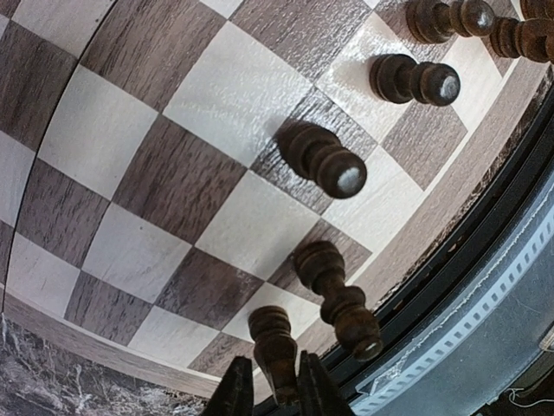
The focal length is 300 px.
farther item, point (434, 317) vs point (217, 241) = point (434, 317)
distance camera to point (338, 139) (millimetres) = 77
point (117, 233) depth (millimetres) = 85
